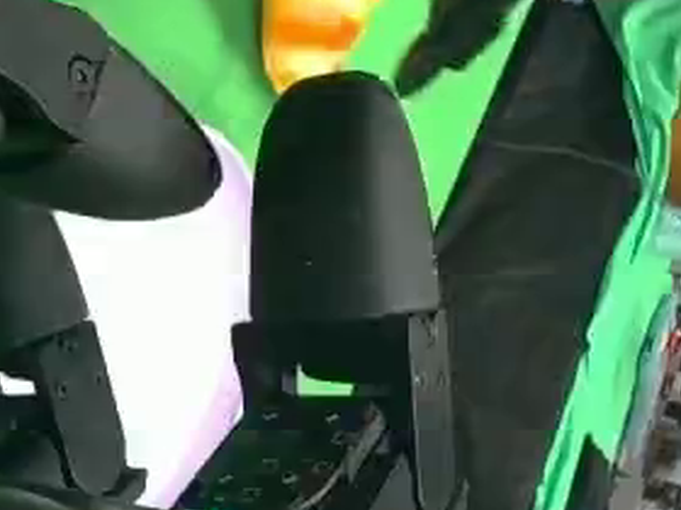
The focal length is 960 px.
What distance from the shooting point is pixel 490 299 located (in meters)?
0.933

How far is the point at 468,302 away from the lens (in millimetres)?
935

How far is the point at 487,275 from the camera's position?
3.067 feet

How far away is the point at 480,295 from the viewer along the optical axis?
0.933 metres
